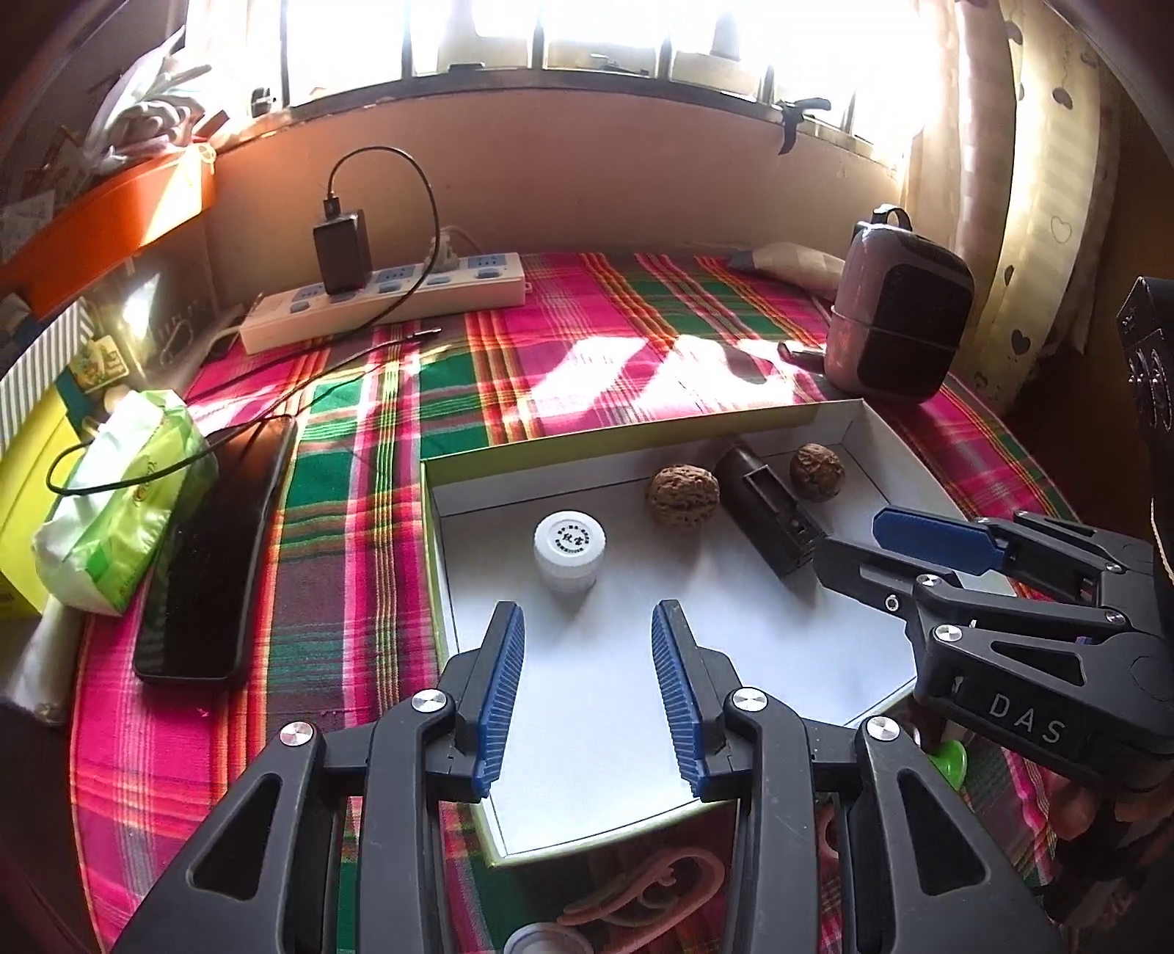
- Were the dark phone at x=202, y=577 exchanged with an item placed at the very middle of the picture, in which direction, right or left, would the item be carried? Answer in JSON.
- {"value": "left"}
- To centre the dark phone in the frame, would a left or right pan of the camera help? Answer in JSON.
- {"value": "left"}
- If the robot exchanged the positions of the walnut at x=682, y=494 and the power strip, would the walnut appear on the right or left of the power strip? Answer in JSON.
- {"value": "left"}
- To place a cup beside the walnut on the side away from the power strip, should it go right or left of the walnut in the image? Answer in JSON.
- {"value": "right"}
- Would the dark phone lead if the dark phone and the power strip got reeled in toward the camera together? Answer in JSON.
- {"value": "yes"}
